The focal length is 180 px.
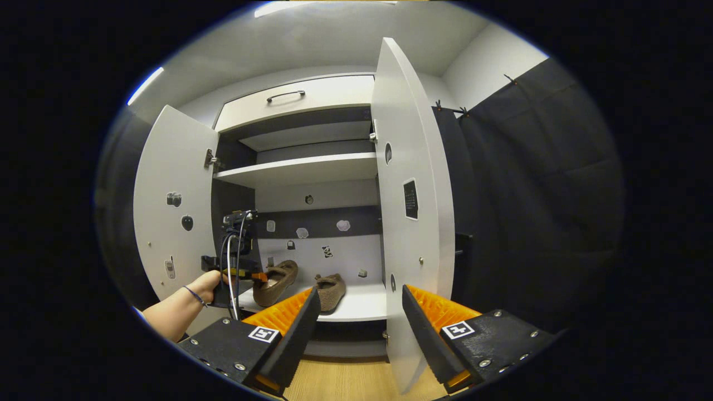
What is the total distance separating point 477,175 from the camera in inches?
36.82

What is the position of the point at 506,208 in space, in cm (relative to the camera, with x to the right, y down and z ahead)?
(81.8, 2.3, 72.6)

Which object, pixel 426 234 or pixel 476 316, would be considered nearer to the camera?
pixel 476 316

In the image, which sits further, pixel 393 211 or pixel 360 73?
pixel 360 73

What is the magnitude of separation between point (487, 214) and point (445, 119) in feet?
2.569

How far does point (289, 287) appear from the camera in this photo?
606mm

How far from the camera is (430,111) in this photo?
13.7 centimetres

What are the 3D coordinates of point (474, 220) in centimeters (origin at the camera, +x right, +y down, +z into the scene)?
(70.2, 10.8, 89.8)

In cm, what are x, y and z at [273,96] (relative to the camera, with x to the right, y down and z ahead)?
(-28.2, -41.4, 44.5)

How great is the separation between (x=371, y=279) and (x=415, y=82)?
716mm

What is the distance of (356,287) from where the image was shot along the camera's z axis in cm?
62.0

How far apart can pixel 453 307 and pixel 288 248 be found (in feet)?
2.262

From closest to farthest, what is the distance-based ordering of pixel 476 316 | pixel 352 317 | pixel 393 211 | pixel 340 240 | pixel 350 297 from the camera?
pixel 476 316 → pixel 393 211 → pixel 352 317 → pixel 350 297 → pixel 340 240

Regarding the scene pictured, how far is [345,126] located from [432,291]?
2.008 feet

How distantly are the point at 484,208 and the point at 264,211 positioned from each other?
1.171m

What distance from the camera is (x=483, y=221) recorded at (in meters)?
0.878

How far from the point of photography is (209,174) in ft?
1.275

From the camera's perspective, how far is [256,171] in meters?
0.446

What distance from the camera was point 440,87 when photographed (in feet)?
4.173

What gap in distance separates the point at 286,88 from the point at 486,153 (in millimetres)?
1128

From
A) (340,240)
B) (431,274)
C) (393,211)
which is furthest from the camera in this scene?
(340,240)

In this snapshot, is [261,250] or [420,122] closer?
[420,122]

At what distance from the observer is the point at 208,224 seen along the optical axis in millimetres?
377
